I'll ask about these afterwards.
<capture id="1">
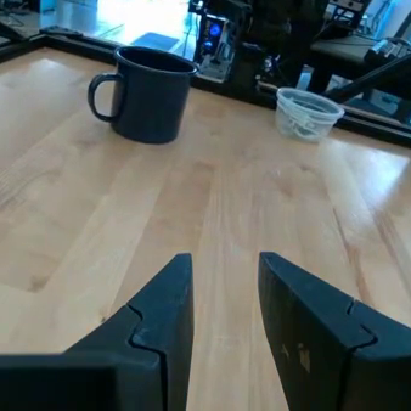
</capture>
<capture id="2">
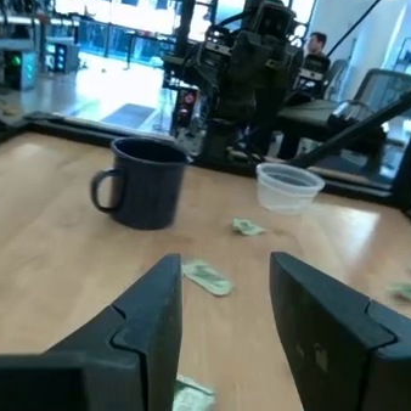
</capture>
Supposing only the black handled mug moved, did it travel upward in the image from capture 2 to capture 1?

Yes.

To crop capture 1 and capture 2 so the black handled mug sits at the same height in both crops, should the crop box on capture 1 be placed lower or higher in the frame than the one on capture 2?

Higher.

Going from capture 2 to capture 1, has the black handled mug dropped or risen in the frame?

Risen.

